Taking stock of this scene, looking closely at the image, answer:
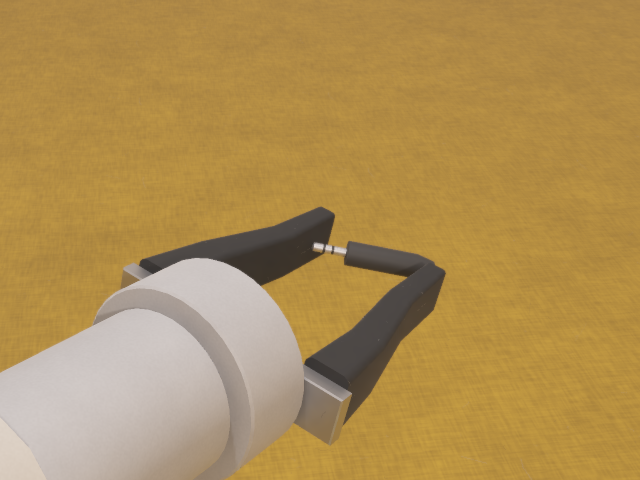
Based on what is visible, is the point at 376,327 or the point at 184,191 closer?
the point at 376,327

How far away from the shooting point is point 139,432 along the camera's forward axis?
25.7cm

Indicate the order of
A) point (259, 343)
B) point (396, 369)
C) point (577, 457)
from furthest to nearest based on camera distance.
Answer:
1. point (396, 369)
2. point (577, 457)
3. point (259, 343)

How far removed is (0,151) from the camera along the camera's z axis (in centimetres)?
101.0

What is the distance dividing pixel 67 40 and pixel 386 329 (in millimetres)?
1108

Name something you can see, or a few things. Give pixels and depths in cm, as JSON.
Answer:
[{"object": "plug", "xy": [376, 258], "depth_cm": 39.5}]

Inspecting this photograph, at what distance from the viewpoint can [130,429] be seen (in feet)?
0.84

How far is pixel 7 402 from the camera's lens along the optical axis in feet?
0.80

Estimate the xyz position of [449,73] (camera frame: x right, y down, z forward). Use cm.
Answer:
(16.4, -21.1, 127.5)

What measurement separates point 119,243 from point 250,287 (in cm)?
56.7

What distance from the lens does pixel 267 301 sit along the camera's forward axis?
30.1cm

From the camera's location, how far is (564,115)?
1.16m

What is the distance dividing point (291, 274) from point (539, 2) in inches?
37.95

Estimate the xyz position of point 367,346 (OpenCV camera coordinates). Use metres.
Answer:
(0.015, 0.034, 0.324)

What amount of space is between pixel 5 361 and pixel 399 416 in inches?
10.74

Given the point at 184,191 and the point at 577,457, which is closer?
the point at 577,457

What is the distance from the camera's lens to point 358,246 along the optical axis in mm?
395

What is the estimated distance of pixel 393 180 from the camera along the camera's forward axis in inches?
38.62
